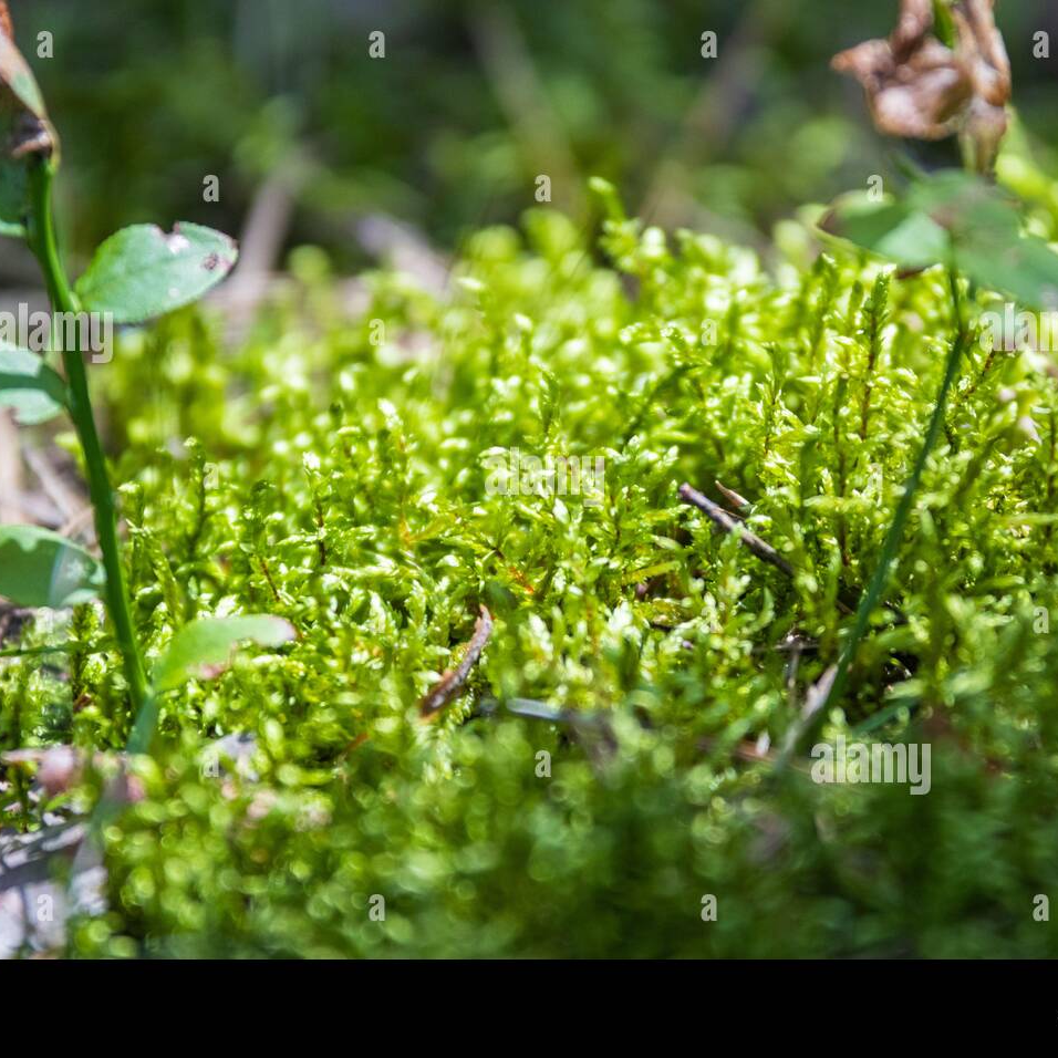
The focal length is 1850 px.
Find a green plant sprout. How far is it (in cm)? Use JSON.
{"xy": [965, 252], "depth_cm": 20.4}
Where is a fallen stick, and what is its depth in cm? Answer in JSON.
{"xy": [745, 536], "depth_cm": 25.2}
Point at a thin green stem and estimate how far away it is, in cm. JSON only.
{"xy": [94, 460], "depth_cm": 22.7}
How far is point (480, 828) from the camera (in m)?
0.21
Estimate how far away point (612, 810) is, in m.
0.21
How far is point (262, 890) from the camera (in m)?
0.21
